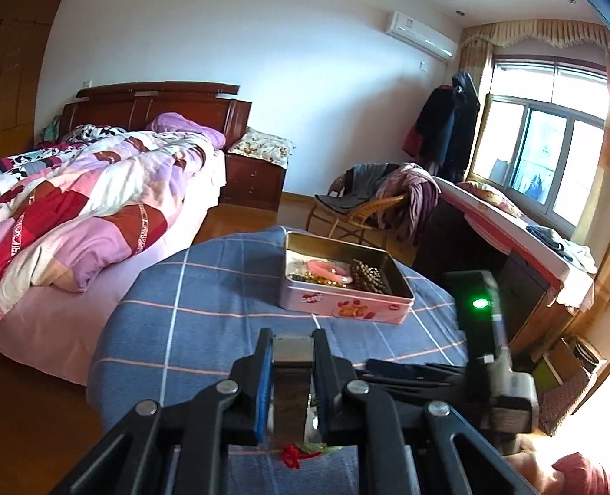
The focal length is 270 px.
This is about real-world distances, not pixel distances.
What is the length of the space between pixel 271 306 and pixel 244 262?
9.9cm

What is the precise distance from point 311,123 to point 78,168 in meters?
2.092

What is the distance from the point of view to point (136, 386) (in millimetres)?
183

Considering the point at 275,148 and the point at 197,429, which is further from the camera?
the point at 275,148

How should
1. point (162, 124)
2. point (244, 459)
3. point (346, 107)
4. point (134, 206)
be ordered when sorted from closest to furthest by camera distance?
point (244, 459), point (134, 206), point (162, 124), point (346, 107)

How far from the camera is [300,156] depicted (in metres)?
2.498

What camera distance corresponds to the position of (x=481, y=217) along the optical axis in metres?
1.228

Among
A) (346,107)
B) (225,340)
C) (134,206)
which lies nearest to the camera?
(225,340)

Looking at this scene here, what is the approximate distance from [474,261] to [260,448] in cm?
189.8

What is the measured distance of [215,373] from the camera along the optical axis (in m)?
0.234

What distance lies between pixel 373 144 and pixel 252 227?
5.055 ft

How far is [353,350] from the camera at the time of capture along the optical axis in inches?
12.34

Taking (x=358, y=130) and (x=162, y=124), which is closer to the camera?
(x=162, y=124)

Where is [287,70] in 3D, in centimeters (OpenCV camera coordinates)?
(-14.1, -166.7, 209.7)

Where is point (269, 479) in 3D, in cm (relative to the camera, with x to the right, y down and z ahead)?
(-2.5, 18.0, 14.8)

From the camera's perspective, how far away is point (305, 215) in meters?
2.448

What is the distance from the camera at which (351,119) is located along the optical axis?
7.874 feet

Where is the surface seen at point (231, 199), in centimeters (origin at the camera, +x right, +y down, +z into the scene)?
(-63.0, -42.4, 222.4)

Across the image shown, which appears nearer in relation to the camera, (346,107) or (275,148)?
(275,148)

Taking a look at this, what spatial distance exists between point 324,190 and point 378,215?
1.397 meters

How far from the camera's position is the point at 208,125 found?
6.596 feet

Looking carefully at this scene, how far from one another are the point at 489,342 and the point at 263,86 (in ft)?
8.492

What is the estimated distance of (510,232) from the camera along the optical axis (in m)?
1.030
